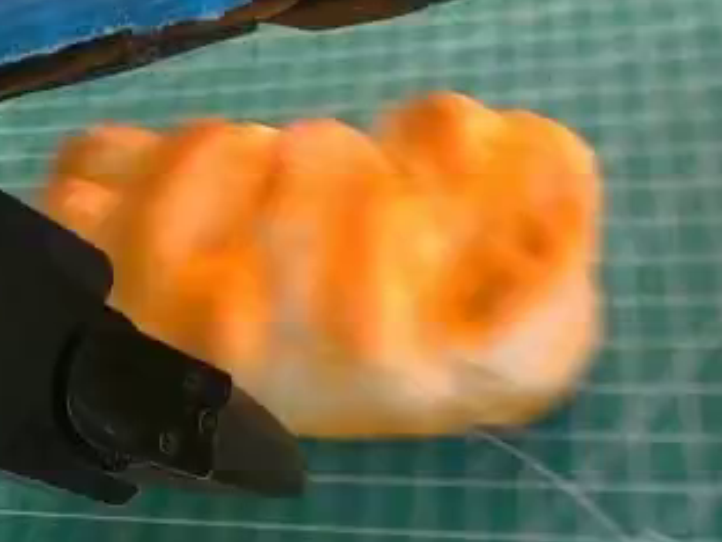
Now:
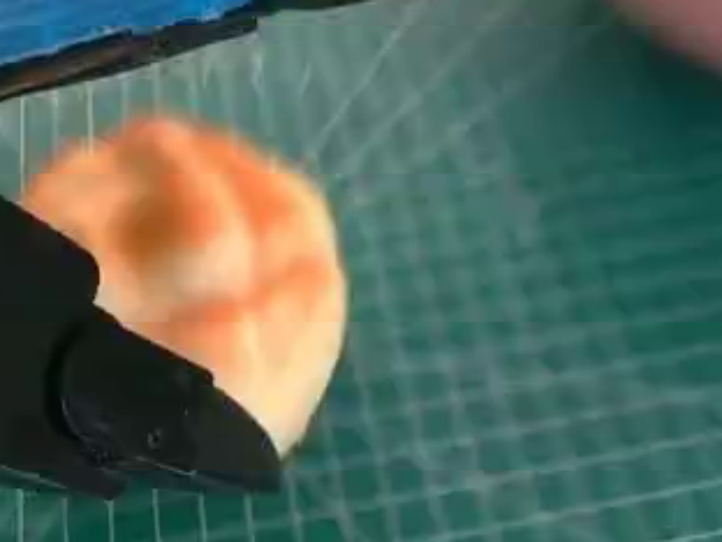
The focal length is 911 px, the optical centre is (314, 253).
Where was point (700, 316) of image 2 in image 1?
out of view
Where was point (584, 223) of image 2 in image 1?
out of view
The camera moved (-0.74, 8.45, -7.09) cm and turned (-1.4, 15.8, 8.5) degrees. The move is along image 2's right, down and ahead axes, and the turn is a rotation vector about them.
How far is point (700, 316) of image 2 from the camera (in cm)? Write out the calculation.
In image 1: out of view, so can't triangulate
Depth by eye: about 19.8 cm
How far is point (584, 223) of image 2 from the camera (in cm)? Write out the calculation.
In image 1: out of view, so can't triangulate
Depth by eye: about 21.3 cm
